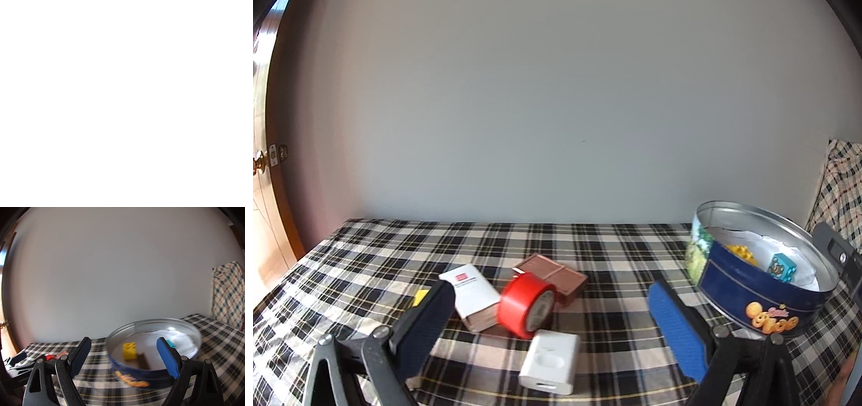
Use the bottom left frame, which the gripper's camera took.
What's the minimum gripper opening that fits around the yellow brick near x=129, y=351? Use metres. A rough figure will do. I'd estimate 0.03 metres.
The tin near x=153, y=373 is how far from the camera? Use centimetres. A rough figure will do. I'd estimate 12 centimetres.
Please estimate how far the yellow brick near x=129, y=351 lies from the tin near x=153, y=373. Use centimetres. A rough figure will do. 11 centimetres or so.
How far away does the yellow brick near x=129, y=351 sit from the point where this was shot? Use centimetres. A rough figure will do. About 22 centimetres.
